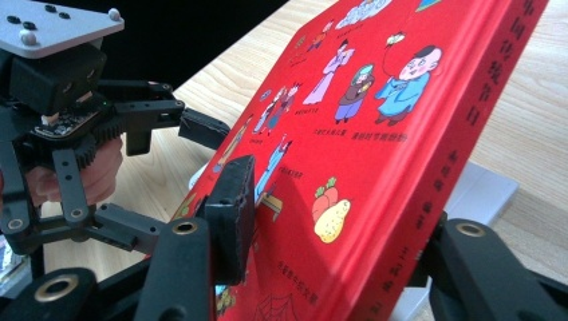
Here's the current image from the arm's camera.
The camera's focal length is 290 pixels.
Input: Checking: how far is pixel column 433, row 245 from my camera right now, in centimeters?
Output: 6.9
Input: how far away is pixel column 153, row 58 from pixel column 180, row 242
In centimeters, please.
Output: 130.6
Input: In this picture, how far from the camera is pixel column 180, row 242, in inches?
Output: 2.4
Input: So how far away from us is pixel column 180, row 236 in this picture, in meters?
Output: 0.064
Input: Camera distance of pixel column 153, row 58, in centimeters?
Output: 118.3
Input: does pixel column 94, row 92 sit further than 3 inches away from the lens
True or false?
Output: true
